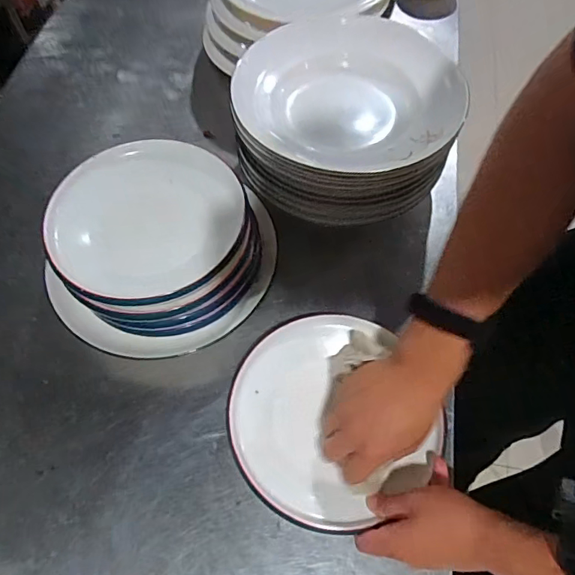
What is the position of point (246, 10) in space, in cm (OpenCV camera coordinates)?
(-6.5, -43.1, 72.2)

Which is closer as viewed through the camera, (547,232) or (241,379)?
(547,232)

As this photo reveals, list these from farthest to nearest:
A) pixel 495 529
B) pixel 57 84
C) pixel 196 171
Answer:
pixel 57 84, pixel 196 171, pixel 495 529

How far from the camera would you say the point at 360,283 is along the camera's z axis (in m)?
0.650

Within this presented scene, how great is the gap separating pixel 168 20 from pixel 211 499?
921 millimetres

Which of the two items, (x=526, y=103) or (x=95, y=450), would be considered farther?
(x=95, y=450)

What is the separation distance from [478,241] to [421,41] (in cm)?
43.9

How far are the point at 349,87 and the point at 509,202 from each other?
1.153 feet

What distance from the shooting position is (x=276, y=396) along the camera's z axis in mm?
524

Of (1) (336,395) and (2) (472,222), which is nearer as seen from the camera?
(2) (472,222)

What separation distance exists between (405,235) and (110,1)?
32.05 inches

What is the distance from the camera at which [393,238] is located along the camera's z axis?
2.175 ft

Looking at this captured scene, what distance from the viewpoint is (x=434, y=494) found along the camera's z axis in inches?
15.86

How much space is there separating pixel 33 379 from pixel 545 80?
62.4 cm

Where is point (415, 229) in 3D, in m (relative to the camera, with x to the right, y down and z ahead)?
(0.184, -0.083, 0.665)

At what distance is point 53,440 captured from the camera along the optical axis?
0.528 metres

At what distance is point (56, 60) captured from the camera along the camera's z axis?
0.856 metres

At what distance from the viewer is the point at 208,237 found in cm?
54.0

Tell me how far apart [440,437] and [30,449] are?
0.470 metres

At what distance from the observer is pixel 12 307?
0.611 m

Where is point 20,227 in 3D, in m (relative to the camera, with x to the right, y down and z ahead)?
(-0.406, -0.090, 0.680)

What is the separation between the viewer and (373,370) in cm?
45.9

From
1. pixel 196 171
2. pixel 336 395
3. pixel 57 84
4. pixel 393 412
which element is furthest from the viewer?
pixel 57 84
